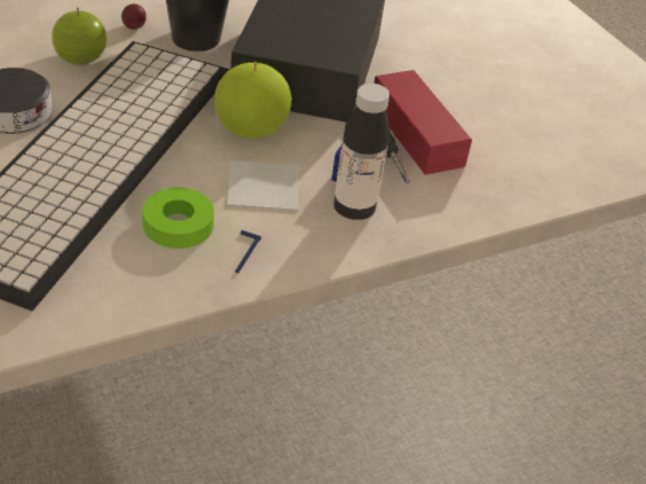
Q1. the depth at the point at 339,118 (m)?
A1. 1.206 meters

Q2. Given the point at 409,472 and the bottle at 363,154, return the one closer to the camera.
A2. The bottle at 363,154

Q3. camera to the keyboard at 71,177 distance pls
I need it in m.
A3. 1.061 meters

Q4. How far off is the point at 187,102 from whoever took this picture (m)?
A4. 1.178 meters

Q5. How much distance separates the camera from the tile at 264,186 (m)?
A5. 1.104 meters

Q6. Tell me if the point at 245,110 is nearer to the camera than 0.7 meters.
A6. No

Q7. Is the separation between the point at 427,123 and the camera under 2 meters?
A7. Yes

